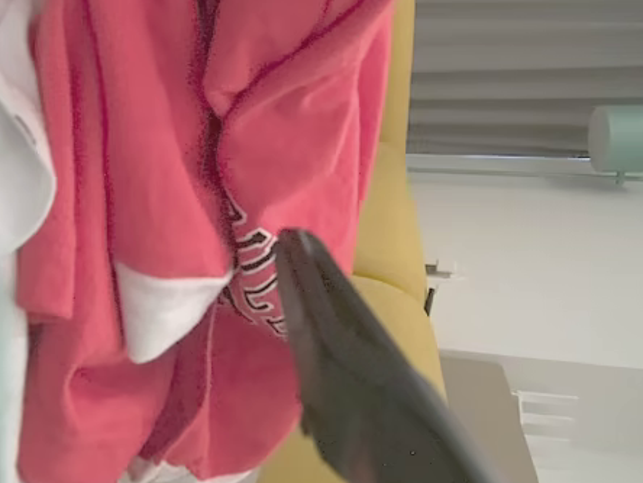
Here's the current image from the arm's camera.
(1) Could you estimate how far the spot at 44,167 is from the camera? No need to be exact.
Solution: 5 inches.
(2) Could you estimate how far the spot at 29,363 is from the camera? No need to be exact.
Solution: 6 inches.
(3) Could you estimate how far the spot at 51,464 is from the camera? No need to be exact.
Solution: 6 inches.
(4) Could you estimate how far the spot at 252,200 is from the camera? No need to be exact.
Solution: 6 inches.
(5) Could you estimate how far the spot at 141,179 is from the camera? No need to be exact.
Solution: 6 inches.
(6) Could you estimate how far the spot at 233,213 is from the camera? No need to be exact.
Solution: 7 inches.
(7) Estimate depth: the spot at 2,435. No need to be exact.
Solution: 6 inches.
